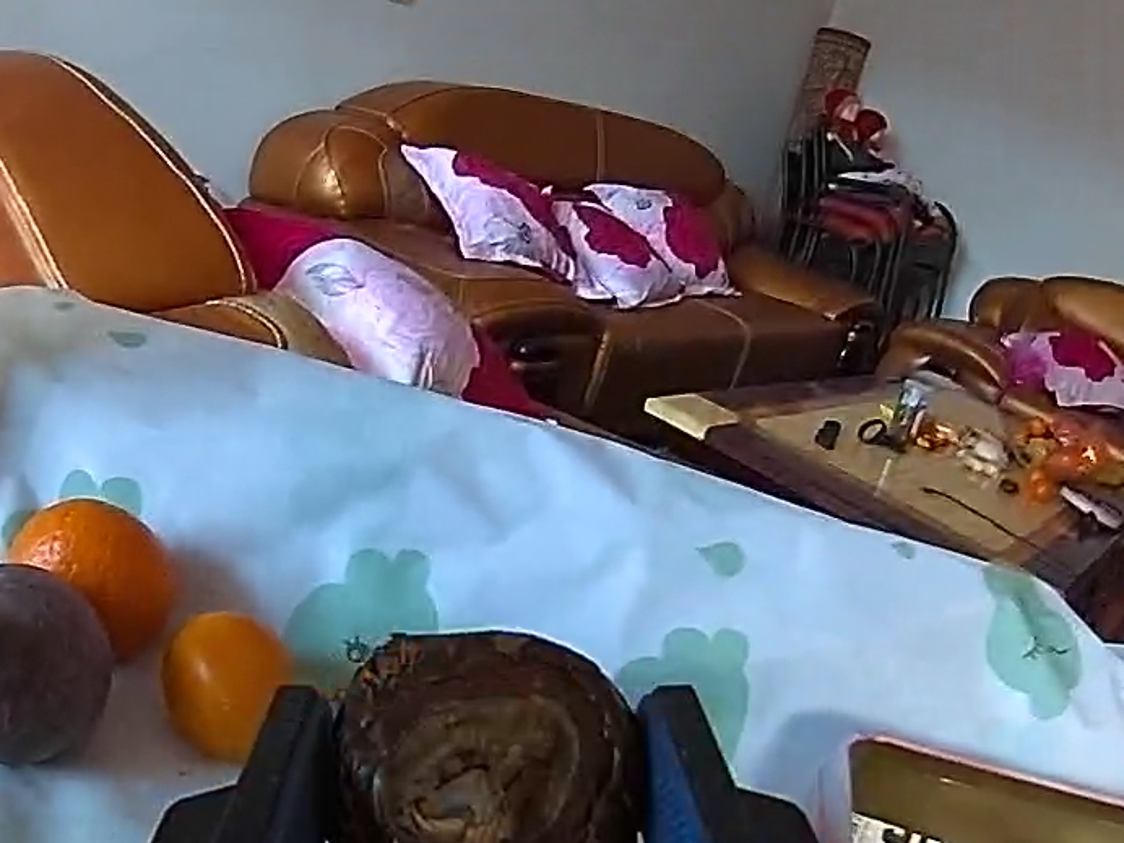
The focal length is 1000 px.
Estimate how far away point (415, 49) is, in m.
2.82
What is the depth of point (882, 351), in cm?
363.4
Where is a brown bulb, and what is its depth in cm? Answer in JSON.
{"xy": [486, 791], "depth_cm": 10.0}
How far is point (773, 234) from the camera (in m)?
4.19
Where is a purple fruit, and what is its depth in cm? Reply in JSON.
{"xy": [12, 661], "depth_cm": 20.4}
